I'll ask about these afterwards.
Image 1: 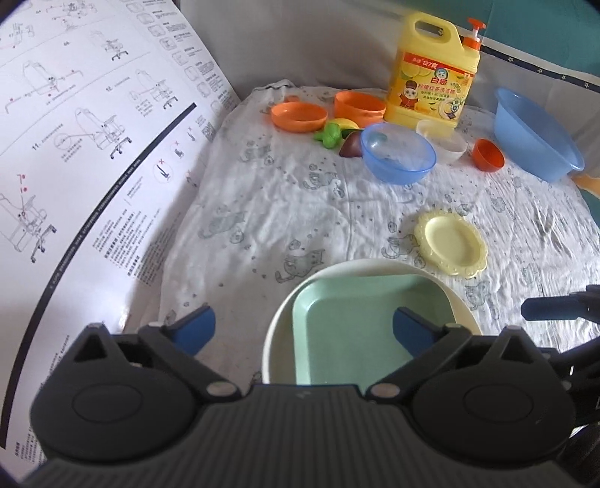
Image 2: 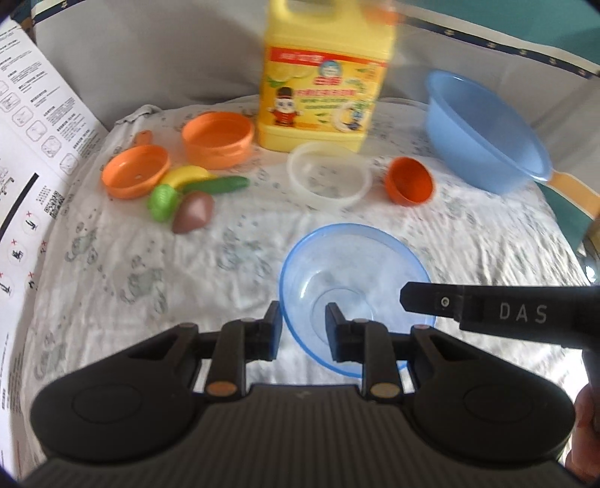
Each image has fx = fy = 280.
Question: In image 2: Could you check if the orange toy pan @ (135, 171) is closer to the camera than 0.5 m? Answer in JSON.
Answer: {"estimate": true}

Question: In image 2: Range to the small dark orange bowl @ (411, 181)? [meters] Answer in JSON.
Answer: {"estimate_m": 0.333}

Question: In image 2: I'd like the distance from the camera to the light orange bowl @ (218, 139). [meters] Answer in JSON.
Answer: {"estimate_m": 0.355}

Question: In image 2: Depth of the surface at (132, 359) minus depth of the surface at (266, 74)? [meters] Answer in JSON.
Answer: {"estimate_m": -0.219}

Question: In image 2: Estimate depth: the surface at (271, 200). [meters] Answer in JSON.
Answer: {"estimate_m": 0.309}

